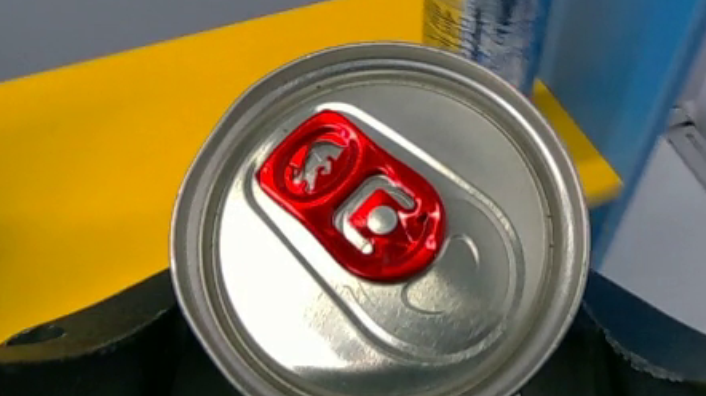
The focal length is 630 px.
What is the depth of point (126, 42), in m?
0.469
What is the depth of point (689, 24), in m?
0.244
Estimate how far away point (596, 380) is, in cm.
7.6
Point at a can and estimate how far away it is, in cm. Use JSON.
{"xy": [382, 227], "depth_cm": 8.2}
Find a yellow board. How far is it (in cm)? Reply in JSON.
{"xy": [48, 173], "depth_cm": 30.8}
